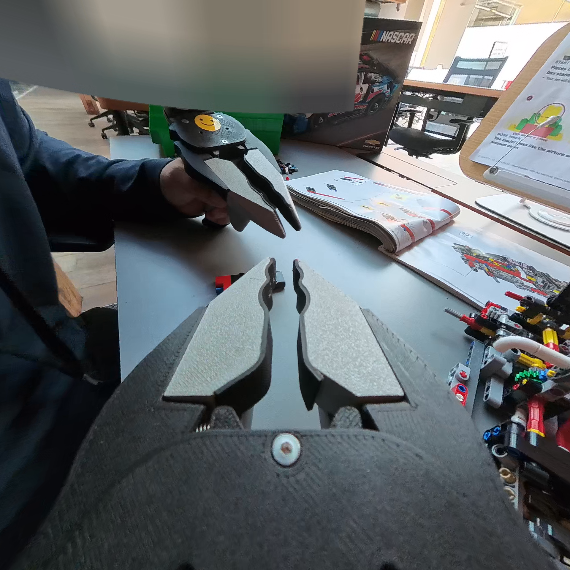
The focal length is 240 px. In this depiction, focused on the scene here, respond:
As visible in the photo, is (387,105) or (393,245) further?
(387,105)

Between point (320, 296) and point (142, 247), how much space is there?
27.0 cm

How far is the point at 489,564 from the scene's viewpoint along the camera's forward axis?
3.7 centimetres

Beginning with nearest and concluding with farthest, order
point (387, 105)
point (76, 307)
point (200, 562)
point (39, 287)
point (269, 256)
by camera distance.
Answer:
point (200, 562) → point (39, 287) → point (269, 256) → point (387, 105) → point (76, 307)

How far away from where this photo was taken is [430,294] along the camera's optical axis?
27.0 cm

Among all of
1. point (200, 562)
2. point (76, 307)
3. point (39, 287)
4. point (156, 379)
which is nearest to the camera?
point (200, 562)

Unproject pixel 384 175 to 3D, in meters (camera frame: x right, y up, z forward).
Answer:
(0.231, 0.255, 0.557)

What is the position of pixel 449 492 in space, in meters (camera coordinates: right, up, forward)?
(0.030, -0.038, 0.044)

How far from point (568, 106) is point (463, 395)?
0.470m

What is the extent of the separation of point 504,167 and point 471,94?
5.244 ft

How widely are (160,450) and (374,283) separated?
0.861ft

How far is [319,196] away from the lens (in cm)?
39.1

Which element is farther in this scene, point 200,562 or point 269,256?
point 269,256

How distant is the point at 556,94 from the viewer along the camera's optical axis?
13.80 inches

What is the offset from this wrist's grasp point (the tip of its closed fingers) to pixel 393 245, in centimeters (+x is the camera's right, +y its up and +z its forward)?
(14.0, 3.6, 15.4)

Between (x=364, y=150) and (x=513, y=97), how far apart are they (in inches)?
14.32

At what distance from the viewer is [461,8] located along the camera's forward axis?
4.795m

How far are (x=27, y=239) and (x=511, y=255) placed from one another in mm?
549

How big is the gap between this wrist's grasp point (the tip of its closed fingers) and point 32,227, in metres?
0.235

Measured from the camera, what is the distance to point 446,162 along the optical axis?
2248mm

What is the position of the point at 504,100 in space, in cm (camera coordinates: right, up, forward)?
(36.0, 30.2, 39.2)

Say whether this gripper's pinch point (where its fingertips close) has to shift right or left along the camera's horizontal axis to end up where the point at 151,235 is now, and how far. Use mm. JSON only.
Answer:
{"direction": "left", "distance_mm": 173}

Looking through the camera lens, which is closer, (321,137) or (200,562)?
(200,562)

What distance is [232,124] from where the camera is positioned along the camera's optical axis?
0.257 m

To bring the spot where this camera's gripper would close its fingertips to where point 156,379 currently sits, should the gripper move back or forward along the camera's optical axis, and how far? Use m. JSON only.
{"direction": "back", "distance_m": 0.085}

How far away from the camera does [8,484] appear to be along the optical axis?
16.1 centimetres

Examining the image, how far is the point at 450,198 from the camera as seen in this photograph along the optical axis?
0.490 m
